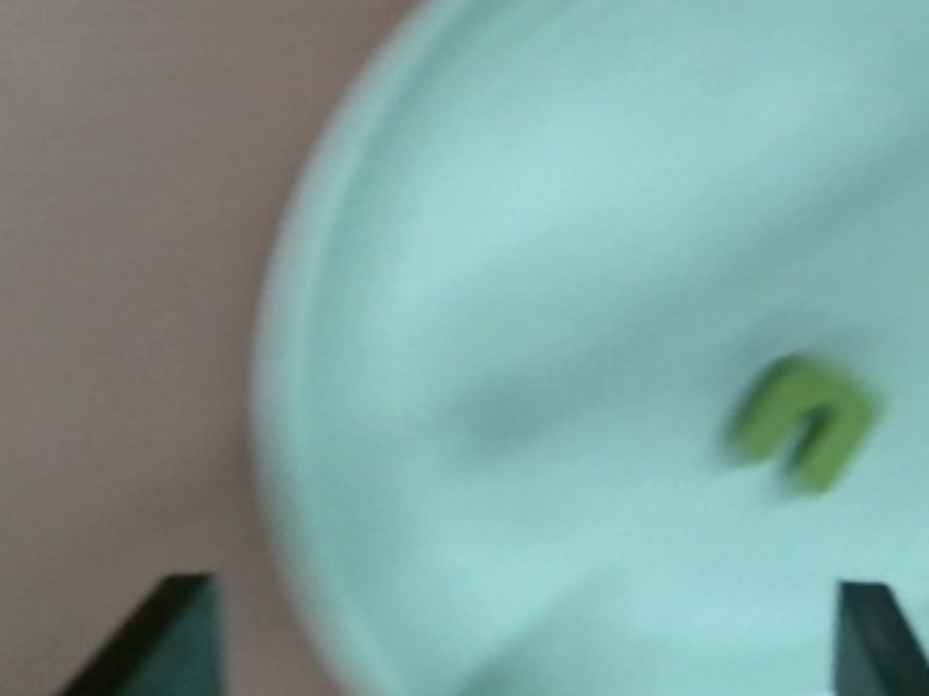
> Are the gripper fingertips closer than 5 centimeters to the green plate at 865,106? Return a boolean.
False
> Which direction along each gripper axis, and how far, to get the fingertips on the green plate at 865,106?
Right: 6.0 centimeters, up: 7.4 centimeters and forward: 5.4 centimeters
